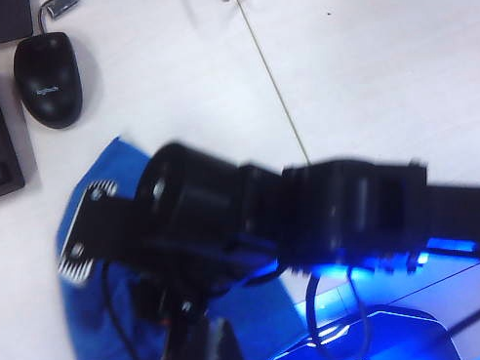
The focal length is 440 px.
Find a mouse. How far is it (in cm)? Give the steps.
Pixel: (47, 75)
Edges: (37, 35), (59, 128)
Span in the image = √((59 - 37)² + (128 - 35)²) = 96 px
Real span ≈ 10.4 cm
Depth = focal length × real span / span in the image = 440 × 10.4 / 96 = 47.7 cm
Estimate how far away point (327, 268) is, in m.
0.252
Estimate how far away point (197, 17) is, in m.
0.527
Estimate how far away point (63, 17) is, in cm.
51.3
